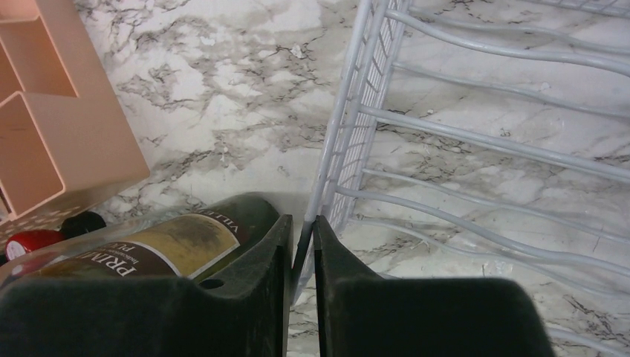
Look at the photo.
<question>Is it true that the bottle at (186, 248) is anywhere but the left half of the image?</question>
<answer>no</answer>
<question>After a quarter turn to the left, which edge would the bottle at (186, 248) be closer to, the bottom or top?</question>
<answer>bottom</answer>
